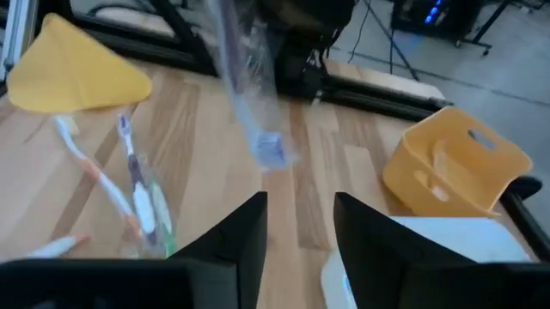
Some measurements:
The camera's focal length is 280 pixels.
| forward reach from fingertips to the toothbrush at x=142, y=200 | 14.2 cm |
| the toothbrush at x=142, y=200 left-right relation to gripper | Left |
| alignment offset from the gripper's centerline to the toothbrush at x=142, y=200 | Left 14.0 cm, down 7.9 cm |
